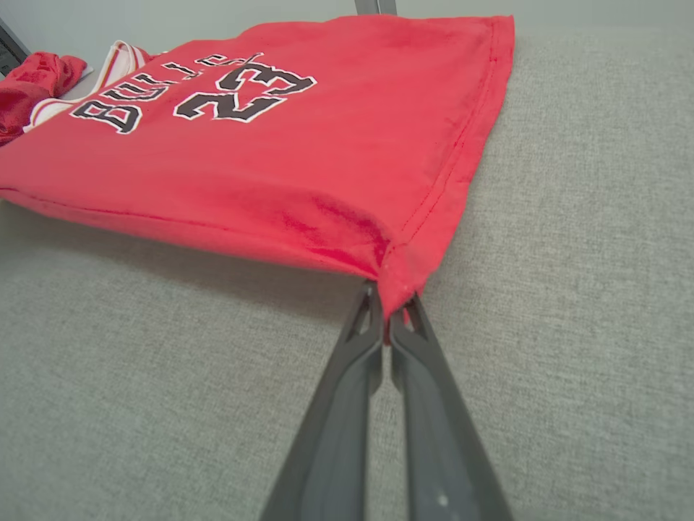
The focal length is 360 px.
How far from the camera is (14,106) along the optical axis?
393 millimetres

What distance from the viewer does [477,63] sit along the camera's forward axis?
24.8 centimetres

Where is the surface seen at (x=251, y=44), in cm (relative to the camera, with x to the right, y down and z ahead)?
(-9.0, -20.5, 34.4)

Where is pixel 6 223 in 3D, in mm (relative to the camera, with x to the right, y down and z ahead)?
(-281, -30, 307)

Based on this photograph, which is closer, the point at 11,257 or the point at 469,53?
the point at 469,53

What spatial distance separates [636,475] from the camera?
0.110m

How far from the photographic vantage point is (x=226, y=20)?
0.740m

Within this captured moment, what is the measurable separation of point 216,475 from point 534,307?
152mm

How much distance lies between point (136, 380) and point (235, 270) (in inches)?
2.87

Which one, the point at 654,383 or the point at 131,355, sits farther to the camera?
the point at 131,355

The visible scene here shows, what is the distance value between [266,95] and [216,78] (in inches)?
2.49

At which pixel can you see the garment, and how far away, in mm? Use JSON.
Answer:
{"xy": [258, 137], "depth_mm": 227}

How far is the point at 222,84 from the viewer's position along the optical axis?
0.948 feet

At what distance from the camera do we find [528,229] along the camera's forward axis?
0.168 metres

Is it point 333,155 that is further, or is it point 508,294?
point 333,155

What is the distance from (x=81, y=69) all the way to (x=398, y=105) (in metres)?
0.510

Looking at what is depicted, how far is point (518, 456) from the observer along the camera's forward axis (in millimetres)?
123

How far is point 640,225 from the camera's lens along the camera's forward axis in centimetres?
15.5
